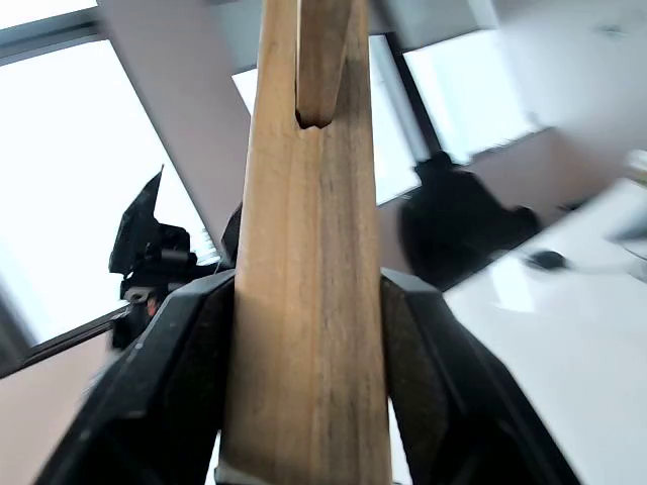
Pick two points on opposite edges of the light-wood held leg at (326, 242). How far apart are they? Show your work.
True span ~ 3.9 cm
Edges: (240, 242), (377, 242)
Apparent span = 377 - 240 = 137 px
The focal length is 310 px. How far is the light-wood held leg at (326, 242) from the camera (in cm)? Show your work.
Distance = focal length * true span / apparent span = 310 * 3.9 / 137 = 8.8 cm
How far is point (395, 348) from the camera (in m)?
0.074
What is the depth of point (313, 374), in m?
0.072
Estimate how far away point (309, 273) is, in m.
0.080
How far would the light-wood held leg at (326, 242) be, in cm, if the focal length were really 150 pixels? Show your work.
Distance = focal length * true span / apparent span = 150 * 3.9 / 137 = 4.3 cm
